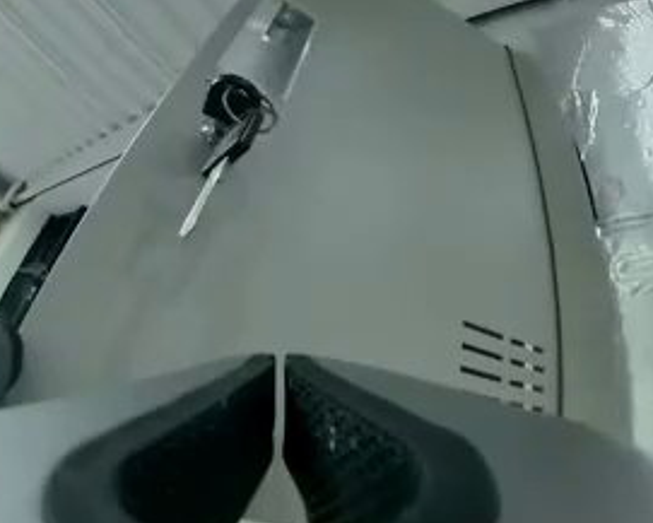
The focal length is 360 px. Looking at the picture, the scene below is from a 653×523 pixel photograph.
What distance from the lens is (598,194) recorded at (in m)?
0.303

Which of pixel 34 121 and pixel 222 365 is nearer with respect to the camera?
pixel 222 365

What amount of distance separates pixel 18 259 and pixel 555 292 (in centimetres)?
460.4

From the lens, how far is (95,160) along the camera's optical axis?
95.93 inches

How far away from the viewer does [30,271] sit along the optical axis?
9.815 ft

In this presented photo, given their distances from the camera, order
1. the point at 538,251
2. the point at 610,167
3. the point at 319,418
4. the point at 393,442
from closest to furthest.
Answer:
the point at 393,442, the point at 319,418, the point at 538,251, the point at 610,167

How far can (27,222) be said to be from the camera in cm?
334.1

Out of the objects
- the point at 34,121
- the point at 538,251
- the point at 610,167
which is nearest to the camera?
the point at 538,251

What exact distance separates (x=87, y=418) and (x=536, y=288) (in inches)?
9.39

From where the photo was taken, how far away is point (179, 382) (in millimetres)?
92

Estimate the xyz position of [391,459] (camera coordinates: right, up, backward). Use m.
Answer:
(0.014, -0.041, -0.075)

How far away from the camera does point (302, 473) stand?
0.348ft

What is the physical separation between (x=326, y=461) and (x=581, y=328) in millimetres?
191

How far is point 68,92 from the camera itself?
2043 mm

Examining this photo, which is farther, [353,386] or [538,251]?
[538,251]

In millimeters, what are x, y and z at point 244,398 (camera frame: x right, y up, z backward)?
(-21, -37, -97)

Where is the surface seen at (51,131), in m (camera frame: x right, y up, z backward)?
(-2.421, 1.048, -2.518)

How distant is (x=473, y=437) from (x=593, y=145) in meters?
0.378

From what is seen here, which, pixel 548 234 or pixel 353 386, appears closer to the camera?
pixel 353 386

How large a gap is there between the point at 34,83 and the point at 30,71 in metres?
0.126

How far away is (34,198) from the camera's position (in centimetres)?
331.3

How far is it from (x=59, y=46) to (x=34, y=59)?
0.334 metres

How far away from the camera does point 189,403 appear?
3.25 inches
